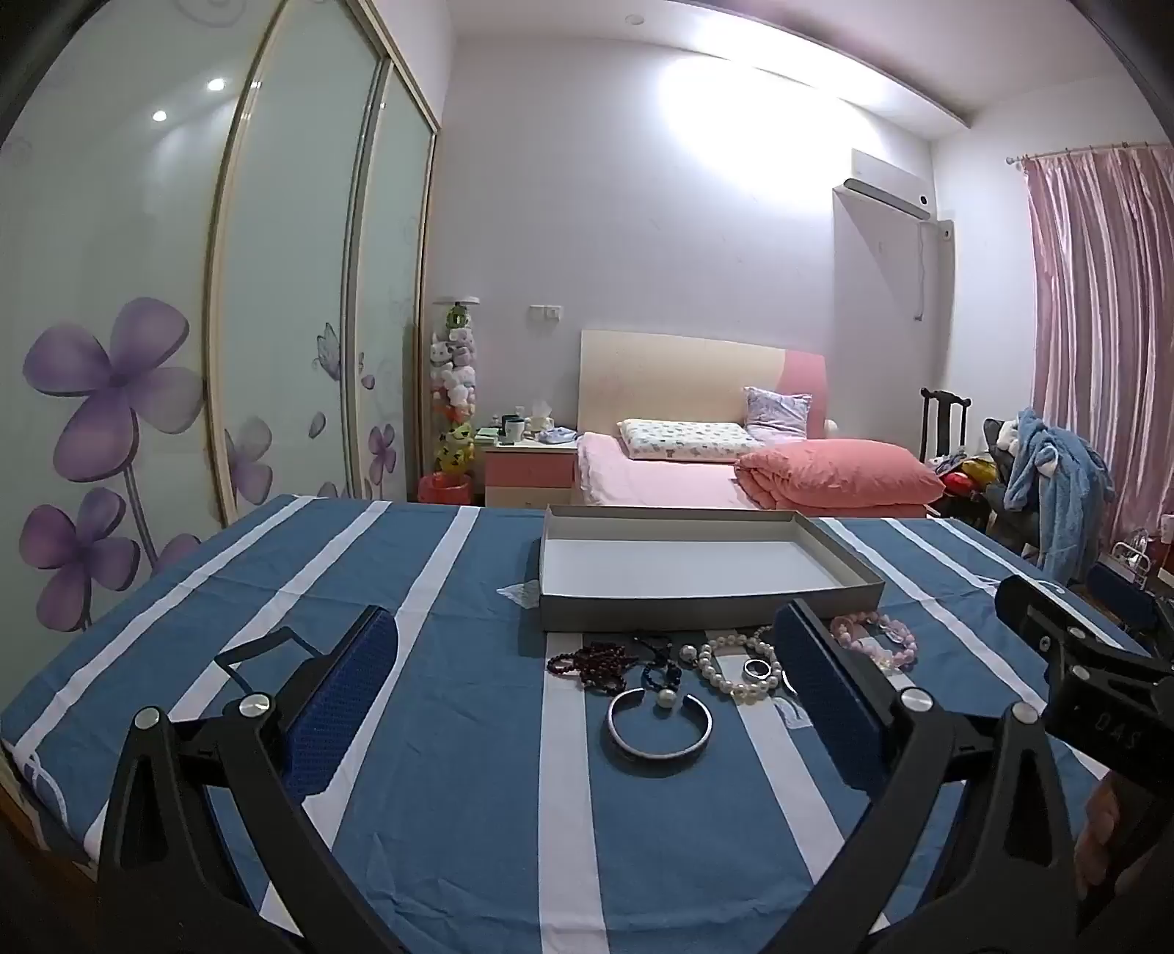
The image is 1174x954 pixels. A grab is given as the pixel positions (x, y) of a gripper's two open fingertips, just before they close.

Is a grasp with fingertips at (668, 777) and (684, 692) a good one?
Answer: Yes

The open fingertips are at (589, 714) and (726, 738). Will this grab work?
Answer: Yes

